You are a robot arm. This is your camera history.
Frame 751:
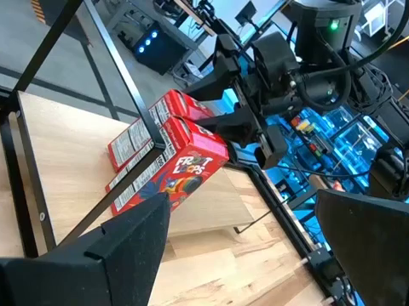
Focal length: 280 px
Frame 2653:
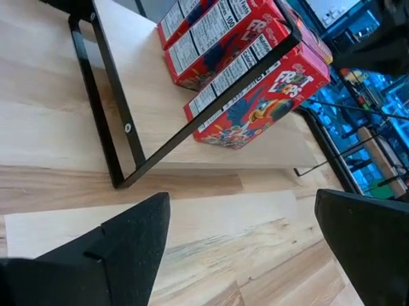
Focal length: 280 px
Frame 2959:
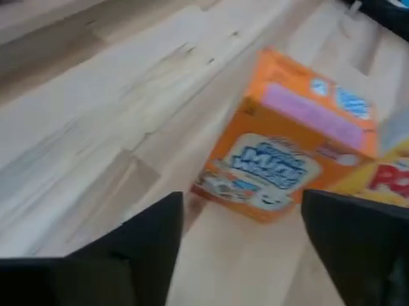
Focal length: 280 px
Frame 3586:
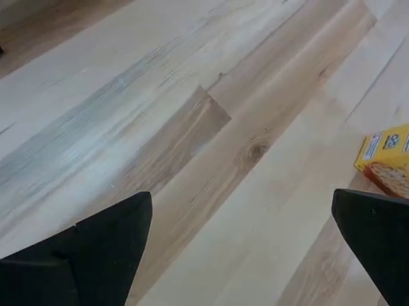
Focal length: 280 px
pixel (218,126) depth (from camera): 24.2cm
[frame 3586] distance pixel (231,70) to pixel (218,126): 5.6cm
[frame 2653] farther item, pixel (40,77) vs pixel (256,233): pixel (256,233)
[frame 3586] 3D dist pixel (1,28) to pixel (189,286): 23.3cm
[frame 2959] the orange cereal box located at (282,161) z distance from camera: 17.0cm
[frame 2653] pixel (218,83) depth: 23.6cm
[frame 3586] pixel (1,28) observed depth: 19.9cm
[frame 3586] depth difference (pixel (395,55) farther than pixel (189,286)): 12.3cm
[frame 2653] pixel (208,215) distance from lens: 29.3cm
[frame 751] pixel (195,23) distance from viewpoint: 173.9cm
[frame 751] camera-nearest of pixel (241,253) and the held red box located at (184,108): the held red box located at (184,108)
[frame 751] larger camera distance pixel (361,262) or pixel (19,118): pixel (19,118)
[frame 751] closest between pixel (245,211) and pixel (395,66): pixel (245,211)
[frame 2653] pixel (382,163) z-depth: 136.2cm
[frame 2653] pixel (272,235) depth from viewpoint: 35.2cm
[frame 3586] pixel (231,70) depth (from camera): 25.5cm
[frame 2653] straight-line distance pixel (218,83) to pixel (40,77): 14.6cm
